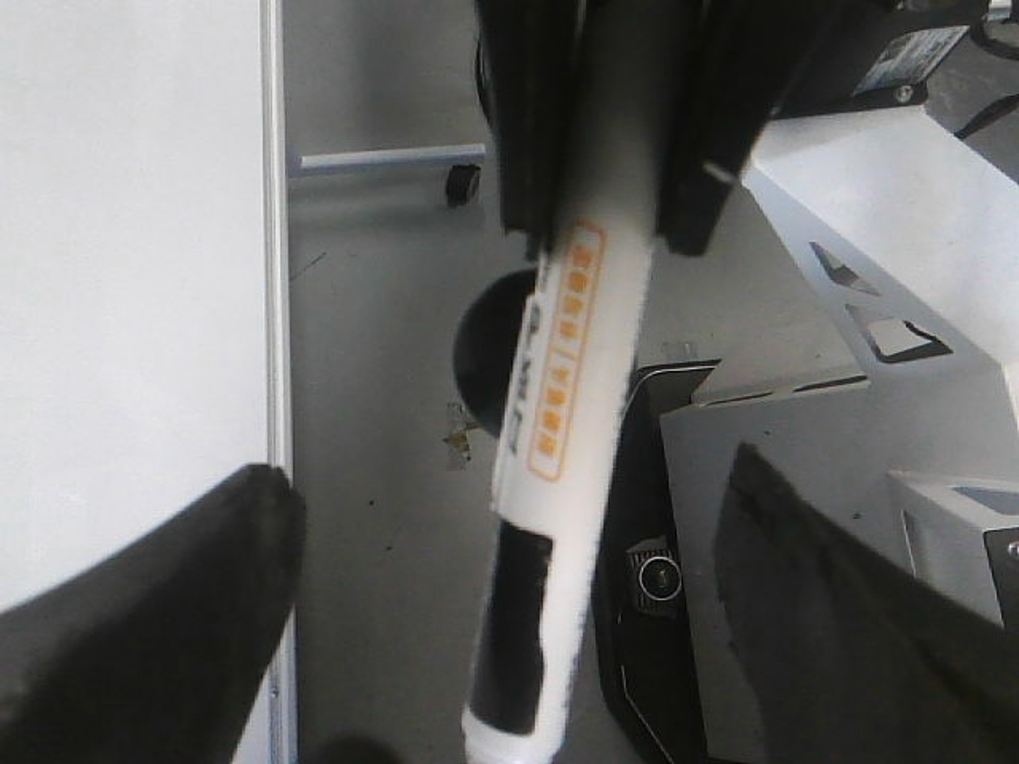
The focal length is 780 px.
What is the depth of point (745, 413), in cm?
74.5
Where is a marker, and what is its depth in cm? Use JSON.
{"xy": [585, 306], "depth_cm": 9.6}
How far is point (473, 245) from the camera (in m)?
1.19
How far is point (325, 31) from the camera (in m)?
1.26
